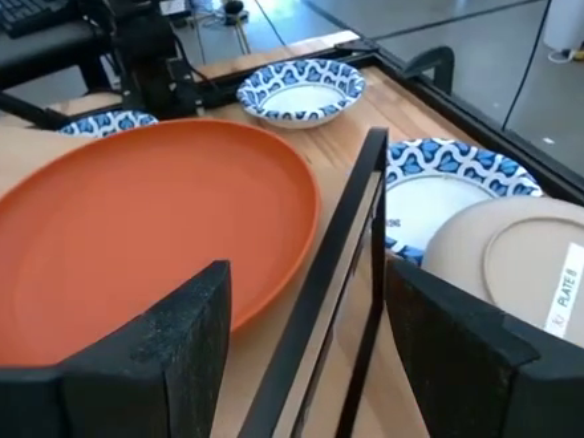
Distance from the end of the fingers to the orange plate at pixel (138,244), please. Measure in mm. Something like 166 millimeters.
